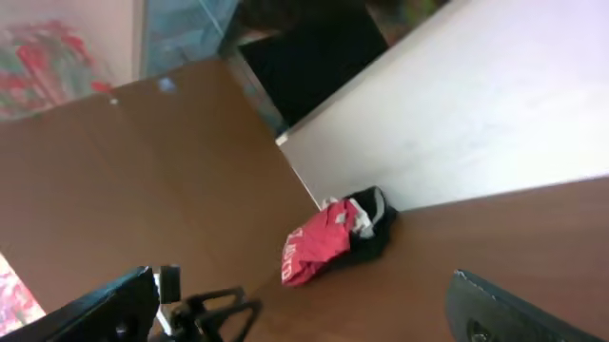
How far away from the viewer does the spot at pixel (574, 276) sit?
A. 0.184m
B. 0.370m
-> B
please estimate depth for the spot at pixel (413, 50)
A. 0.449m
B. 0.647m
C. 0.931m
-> B
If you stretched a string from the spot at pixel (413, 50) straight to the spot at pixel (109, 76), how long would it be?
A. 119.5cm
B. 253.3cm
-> A
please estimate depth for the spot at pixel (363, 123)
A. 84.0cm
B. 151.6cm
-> A
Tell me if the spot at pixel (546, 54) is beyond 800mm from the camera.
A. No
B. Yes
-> A
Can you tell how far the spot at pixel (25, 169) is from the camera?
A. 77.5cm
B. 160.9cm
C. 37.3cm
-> A
